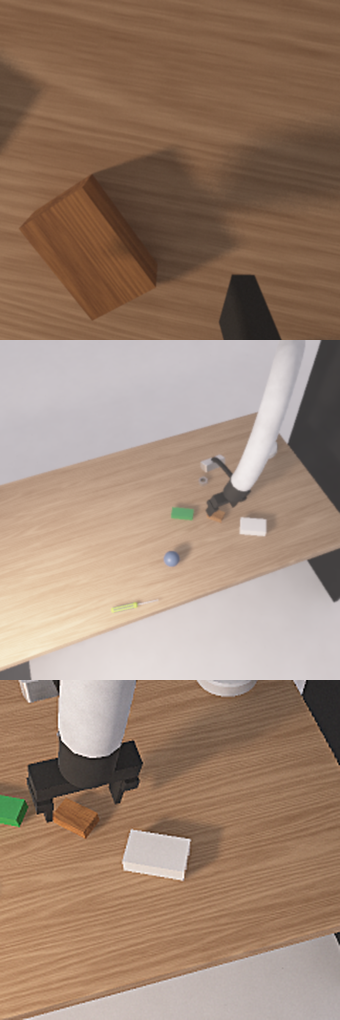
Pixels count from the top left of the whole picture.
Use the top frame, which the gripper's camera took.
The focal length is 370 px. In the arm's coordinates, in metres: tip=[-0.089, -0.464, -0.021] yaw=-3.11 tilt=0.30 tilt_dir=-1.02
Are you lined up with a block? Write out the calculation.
Block: pixel (92, 248)
Spot straight below the gripper: (116, 265)
Offset right in the image ≈ -0.010 m
Offset up in the image ≈ 0.006 m
Image right, in the arm's axes = (cos(yaw), sin(yaw)) = (cos(-3.11), sin(-3.11)) = (-1.000, -0.032)
Image up, in the arm's axes = (-sin(yaw), cos(yaw)) = (0.032, -1.000)
Move = offset right × image right + offset up × image up = -0.010 × (-1.000, -0.032) + 0.006 × (0.032, -1.000) = (0.010, -0.006) m
Target = tip + move = (-0.089, -0.464) + (0.010, -0.006) = (-0.079, -0.470) m
Distance to move = √(0.010² + (-0.006)²) = 0.012 m
Lined up (within 0.02 m)? 0.012 < 0.02, so yes
